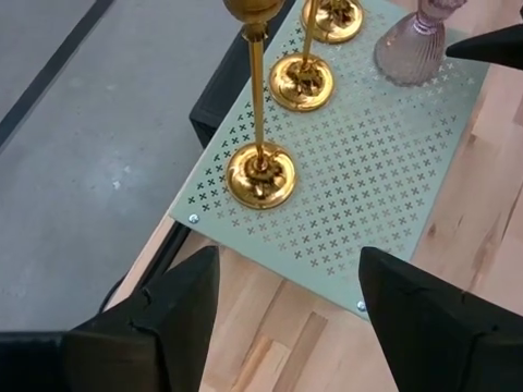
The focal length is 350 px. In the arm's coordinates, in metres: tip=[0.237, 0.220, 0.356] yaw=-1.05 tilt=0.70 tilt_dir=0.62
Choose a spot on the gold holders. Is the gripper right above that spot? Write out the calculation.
Gold holders: at (262, 175)
Spot straight below the gripper: (291, 310)
Offset right in the image ~ -0.023 m
Offset up in the image ~ 0.112 m
Image right, in the arm's axes = (cos(yaw), sin(yaw)) = (cos(-1.05), sin(-1.05)) = (0.498, -0.867)
Image up, in the arm's axes = (-sin(yaw), cos(yaw)) = (0.867, 0.498)
Move = offset right * image right + offset up * image up = -0.023 * (0.498, -0.867) + 0.112 * (0.867, 0.498) = (0.086, 0.076) m
New position = tip + move = (0.237, 0.220) + (0.086, 0.076) = (0.323, 0.296) m
Distance to move = sqrt(0.086**2 + 0.076**2) = 0.115 m
Lined up (within 0.02 m)? 0.115 >= 0.02, so no
